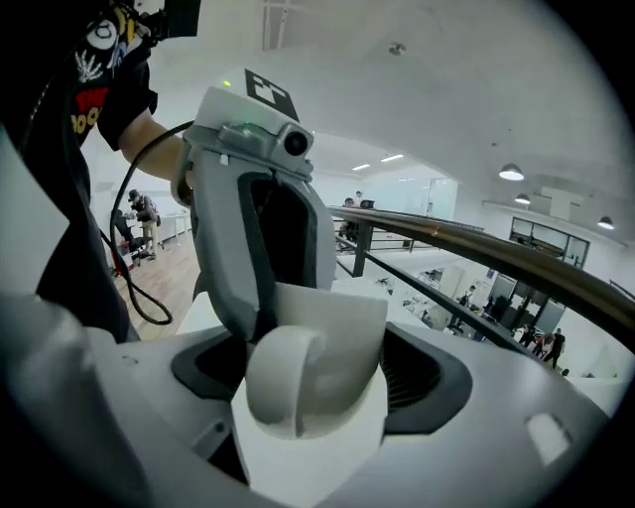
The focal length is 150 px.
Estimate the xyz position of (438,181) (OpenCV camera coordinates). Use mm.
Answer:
(4173, -2427, 4005)

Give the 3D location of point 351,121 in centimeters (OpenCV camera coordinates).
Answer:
(58.6, -214.4, 196.7)

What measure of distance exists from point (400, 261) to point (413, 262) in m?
0.452

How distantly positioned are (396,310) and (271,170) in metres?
0.477

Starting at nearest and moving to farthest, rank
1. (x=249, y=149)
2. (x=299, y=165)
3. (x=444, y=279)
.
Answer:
(x=249, y=149) → (x=299, y=165) → (x=444, y=279)

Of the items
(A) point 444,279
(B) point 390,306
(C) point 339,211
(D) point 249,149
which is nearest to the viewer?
(D) point 249,149

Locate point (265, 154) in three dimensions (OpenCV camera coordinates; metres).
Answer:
(-0.043, -0.082, 0.109)

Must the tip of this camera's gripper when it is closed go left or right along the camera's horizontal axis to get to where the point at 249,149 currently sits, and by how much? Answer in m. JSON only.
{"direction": "left", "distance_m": 0.047}

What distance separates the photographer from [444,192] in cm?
391.0

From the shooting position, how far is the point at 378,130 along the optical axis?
2109 millimetres

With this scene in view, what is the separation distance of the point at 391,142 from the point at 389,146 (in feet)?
0.298

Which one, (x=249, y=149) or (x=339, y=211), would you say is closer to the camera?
(x=249, y=149)

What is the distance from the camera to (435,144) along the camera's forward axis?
2371 millimetres

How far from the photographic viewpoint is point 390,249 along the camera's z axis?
3433 millimetres

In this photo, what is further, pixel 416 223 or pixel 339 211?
pixel 339 211

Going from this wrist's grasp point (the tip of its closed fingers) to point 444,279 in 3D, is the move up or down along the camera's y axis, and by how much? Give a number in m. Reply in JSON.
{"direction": "down", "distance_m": 1.042}

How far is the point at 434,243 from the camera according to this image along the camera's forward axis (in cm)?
41.8

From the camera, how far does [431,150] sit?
244.2 cm

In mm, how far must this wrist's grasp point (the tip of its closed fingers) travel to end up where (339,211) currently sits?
1037

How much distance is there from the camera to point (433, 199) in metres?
4.263

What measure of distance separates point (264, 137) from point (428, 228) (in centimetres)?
53.1

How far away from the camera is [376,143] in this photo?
2232mm

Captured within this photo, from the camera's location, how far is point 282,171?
0.120 meters

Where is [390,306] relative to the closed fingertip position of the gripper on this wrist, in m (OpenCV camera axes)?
(0.242, 0.119, 0.324)

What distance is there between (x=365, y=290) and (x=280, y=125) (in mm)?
520

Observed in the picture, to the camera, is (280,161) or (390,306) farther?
(390,306)

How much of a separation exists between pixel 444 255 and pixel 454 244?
15.868 feet
